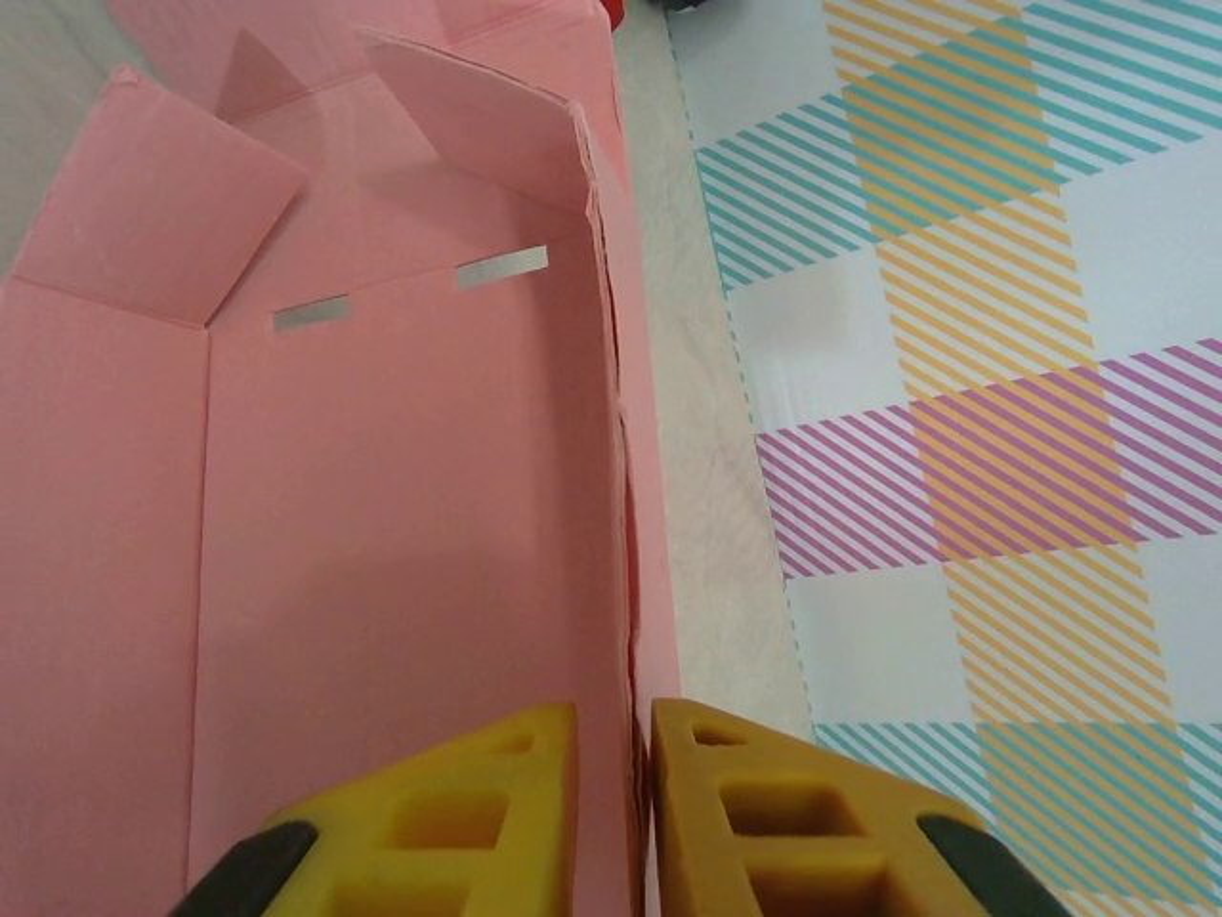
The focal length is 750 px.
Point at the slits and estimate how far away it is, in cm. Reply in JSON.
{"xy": [501, 268], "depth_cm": 14.0}
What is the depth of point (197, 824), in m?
0.144
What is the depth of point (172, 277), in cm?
15.1
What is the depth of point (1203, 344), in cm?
32.6
